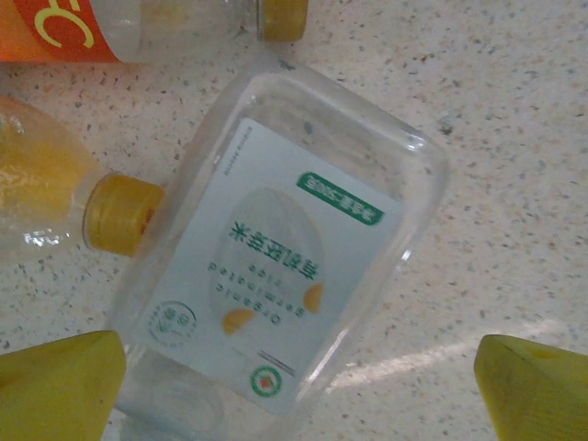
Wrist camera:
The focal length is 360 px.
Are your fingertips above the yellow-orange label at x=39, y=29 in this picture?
No
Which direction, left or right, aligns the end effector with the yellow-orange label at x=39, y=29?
Left
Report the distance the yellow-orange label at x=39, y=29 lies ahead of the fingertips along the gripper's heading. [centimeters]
7 centimeters
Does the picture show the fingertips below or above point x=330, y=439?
Above
